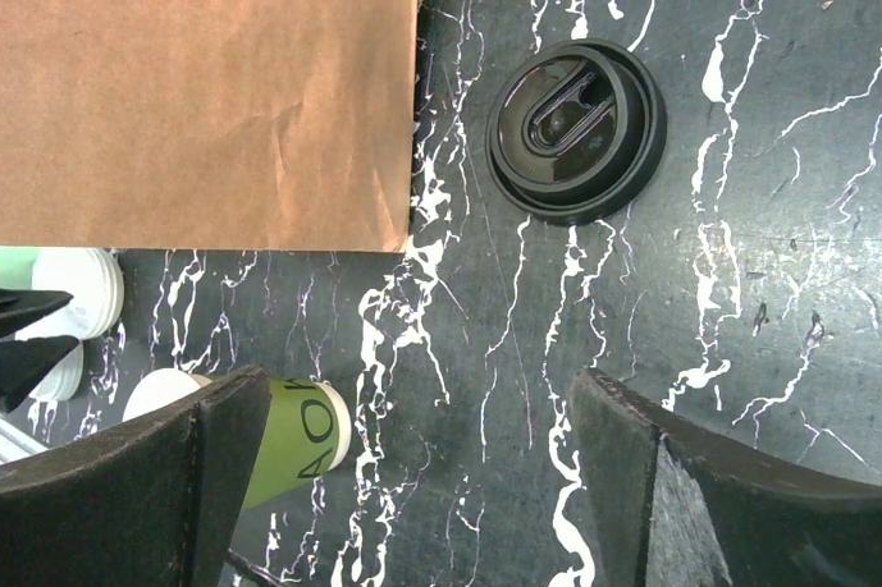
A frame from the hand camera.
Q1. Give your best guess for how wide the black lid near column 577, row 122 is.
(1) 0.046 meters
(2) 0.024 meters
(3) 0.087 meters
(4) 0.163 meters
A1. 3

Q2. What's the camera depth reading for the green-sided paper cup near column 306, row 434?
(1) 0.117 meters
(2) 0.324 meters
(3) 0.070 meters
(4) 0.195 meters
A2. 2

